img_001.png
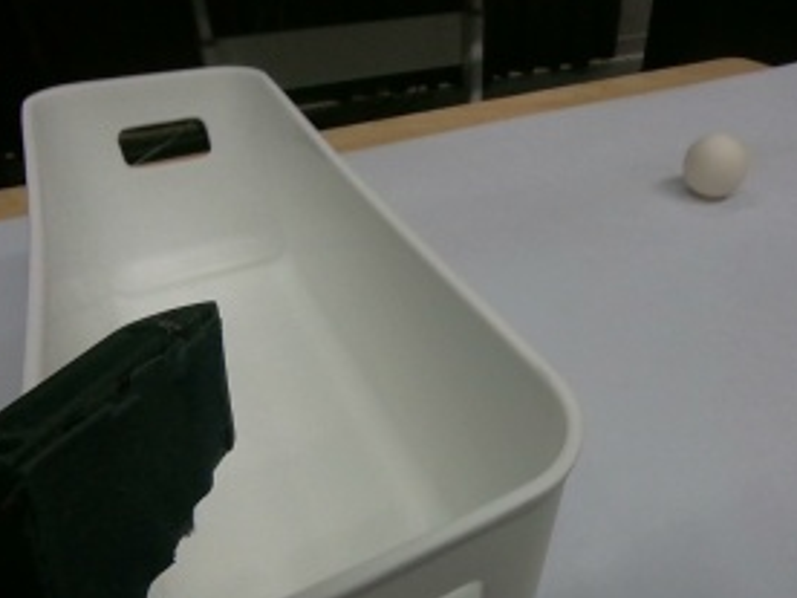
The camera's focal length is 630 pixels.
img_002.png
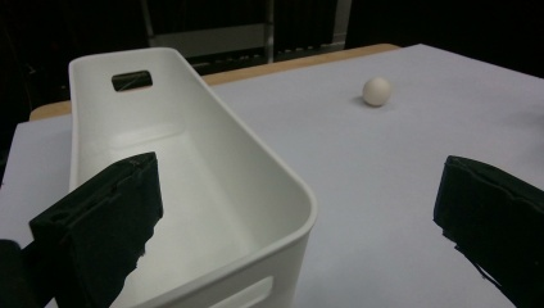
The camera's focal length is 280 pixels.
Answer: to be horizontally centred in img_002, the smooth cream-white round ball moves left.
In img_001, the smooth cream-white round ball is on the right.
